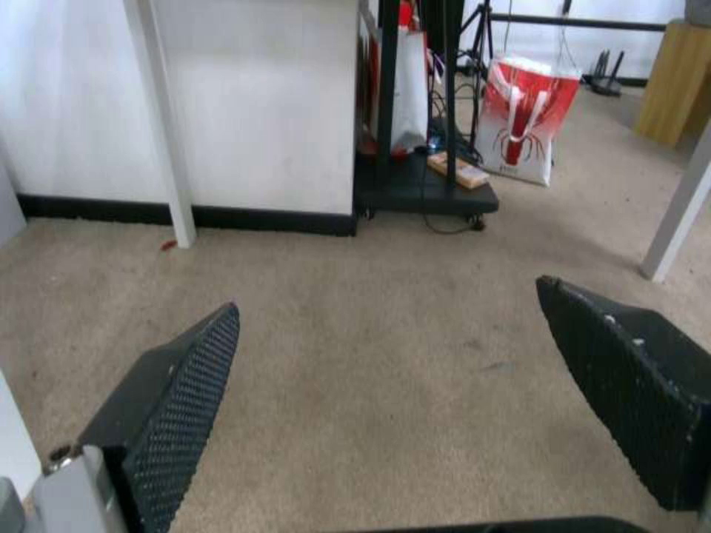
Depth to the spot at pixel (578, 261), please.
1. 94 cm
2. 190 cm

1

Depth to the spot at pixel (149, 140), please.
1. 87 cm
2. 60 cm

1

Depth to the spot at pixel (338, 161), please.
1. 88 cm
2. 170 cm
3. 24 cm
4. 46 cm

1

Depth to the spot at pixel (9, 332), please.
1. 139 cm
2. 47 cm
3. 97 cm
4. 67 cm

4

Depth to the spot at pixel (625, 64), please.
1. 256 cm
2. 501 cm
3. 67 cm
4. 131 cm

1

